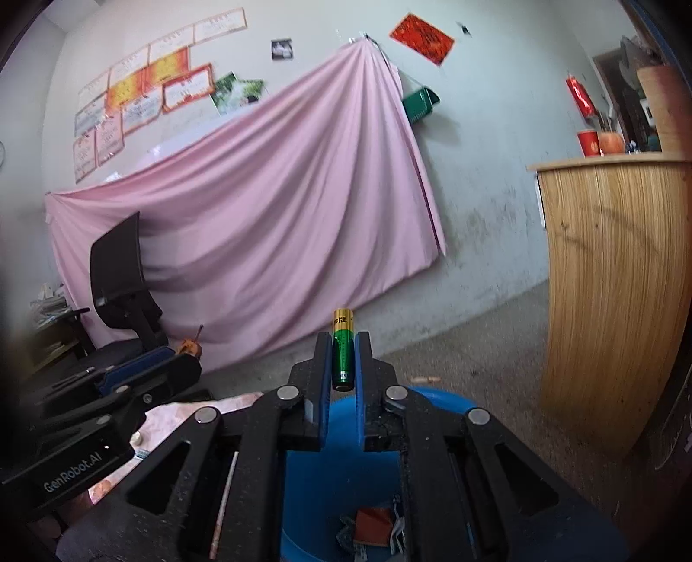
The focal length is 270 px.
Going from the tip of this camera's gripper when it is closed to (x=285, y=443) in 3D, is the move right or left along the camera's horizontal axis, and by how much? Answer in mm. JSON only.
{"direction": "left", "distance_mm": 17}

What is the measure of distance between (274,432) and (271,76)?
4.358 feet

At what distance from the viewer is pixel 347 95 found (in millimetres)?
973

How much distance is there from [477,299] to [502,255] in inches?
11.42

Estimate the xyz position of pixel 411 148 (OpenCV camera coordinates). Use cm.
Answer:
(30.0, -54.4, 102.2)

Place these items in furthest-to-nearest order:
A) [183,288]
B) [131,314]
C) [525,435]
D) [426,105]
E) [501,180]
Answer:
1. [501,180]
2. [183,288]
3. [426,105]
4. [131,314]
5. [525,435]

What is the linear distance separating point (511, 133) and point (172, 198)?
1799mm

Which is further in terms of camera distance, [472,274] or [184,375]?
[472,274]

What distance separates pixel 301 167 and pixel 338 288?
0.51m

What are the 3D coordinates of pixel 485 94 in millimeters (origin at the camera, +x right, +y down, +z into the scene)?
(829, -1045, 1102)

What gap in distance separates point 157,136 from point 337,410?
1316 mm

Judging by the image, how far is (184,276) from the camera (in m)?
0.97

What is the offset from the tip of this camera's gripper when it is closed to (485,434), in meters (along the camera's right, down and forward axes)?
(0.039, 0.008, -0.073)

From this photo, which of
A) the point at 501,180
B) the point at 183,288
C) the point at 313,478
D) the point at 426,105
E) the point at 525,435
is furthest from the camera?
the point at 501,180

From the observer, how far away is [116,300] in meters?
0.58

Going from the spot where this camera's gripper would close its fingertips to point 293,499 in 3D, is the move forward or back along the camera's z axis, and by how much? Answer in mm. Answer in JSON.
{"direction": "forward", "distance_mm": 102}

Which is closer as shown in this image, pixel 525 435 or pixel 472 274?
pixel 525 435

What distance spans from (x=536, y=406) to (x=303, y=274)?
997 millimetres

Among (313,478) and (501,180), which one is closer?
(313,478)

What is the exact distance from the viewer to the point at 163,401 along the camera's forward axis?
0.09 meters

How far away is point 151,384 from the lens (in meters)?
0.09

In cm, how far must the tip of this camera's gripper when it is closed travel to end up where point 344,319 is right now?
1.5

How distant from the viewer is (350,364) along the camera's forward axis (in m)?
0.11

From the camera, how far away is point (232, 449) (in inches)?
2.51

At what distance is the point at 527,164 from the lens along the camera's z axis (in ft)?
3.98

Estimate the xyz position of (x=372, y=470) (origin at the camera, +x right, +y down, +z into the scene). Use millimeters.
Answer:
(50, 316, 342)

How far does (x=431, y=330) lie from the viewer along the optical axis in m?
1.27
